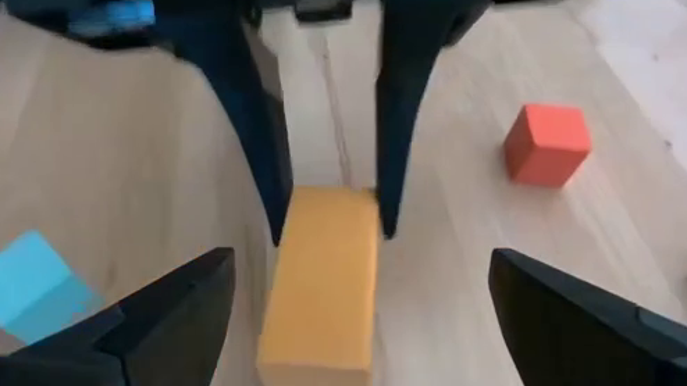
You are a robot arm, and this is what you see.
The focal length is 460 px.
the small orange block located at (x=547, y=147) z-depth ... 22 cm.
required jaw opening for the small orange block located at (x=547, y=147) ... 4 cm.
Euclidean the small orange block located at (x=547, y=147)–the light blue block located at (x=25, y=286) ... 24 cm.
